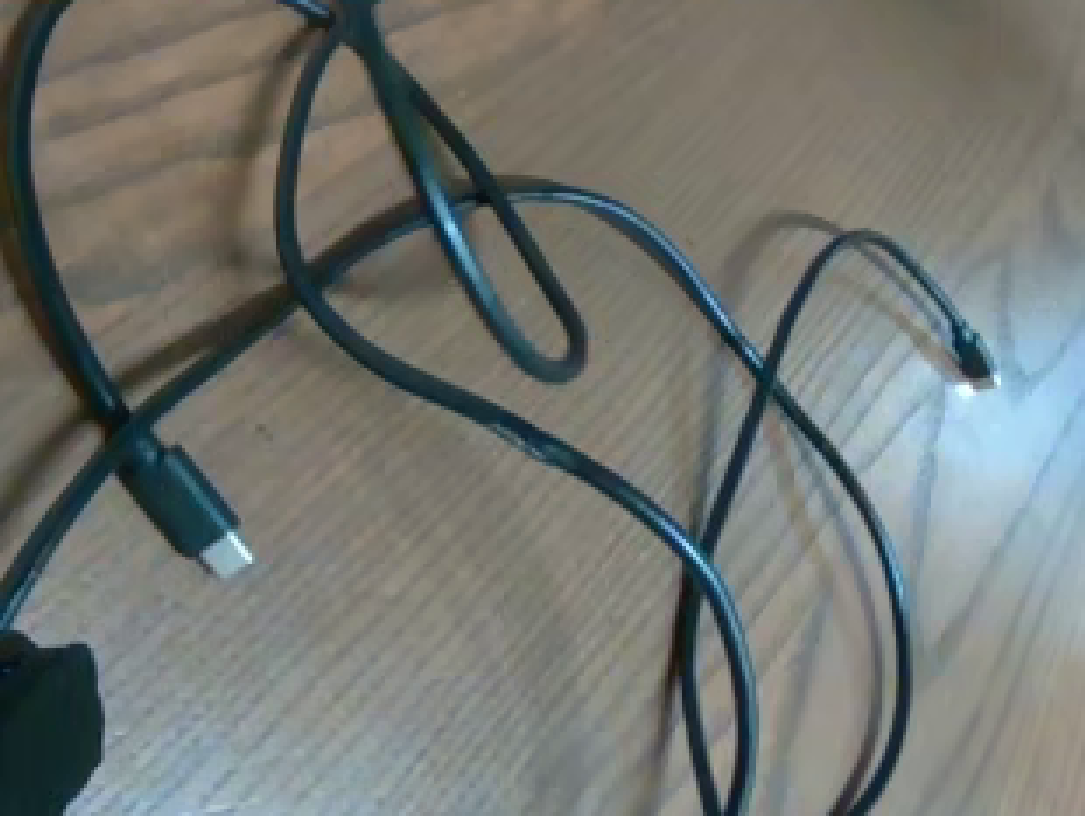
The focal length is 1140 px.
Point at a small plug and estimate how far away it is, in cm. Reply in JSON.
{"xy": [176, 495], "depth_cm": 21.8}
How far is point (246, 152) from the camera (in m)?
0.254
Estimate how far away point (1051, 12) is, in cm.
58.7
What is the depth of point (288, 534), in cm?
23.5
